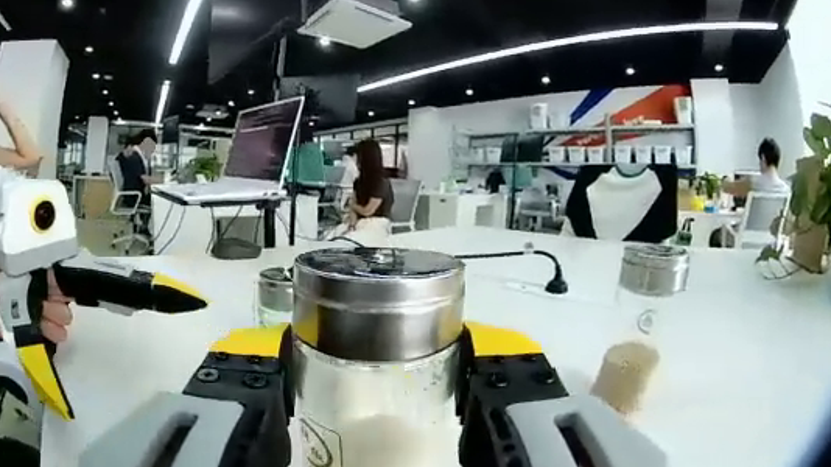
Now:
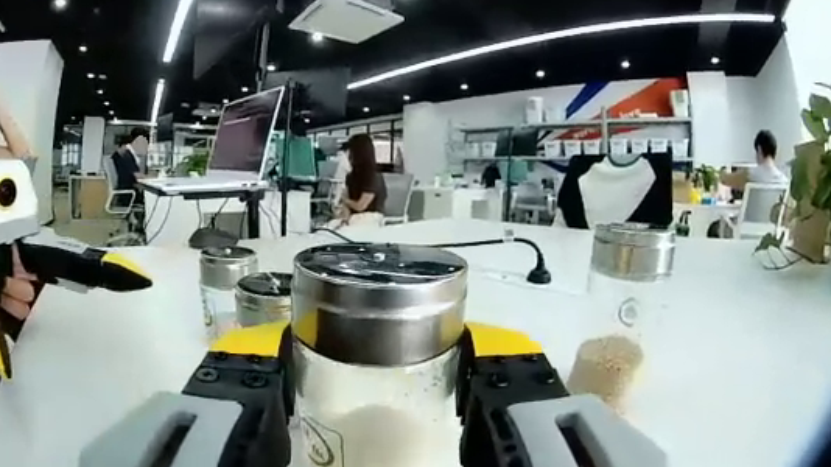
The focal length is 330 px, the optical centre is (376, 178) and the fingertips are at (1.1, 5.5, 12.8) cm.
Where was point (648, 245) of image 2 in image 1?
[667, 267]
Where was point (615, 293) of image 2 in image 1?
[636, 306]
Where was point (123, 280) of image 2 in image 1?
[175, 302]
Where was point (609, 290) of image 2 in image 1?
[631, 304]
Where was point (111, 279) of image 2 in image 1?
[161, 301]
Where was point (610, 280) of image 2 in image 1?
[633, 296]
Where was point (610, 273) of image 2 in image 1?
[634, 290]
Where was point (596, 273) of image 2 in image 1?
[623, 290]
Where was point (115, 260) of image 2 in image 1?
[165, 282]
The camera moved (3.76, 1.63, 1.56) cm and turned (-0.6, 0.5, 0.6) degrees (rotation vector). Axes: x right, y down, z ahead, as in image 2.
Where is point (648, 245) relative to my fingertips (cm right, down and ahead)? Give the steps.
In image 1: (667, 267)
Lens distortion: too large to triangulate
Depth ≈ 12.2 cm
Right of the camera ≈ 13.8 cm
Down from the camera ≈ 3.4 cm
Offset = (right, down, depth) − fingertips = (13.8, 3.4, 12.2) − (1.1, 5.5, 12.8) = (12.7, -2.1, -0.6) cm
Would closing now pinch that exact spot? no
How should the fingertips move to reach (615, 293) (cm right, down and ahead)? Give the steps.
In image 1: (636, 306)
Lens distortion: too large to triangulate
Depth ≈ 13.3 cm
Right of the camera ≈ 12.7 cm
Down from the camera ≈ 6.1 cm
Offset = (right, down, depth) − fingertips = (12.7, 6.1, 13.3) − (1.1, 5.5, 12.8) = (11.6, 0.6, 0.5) cm
Would closing now pinch that exact spot? no
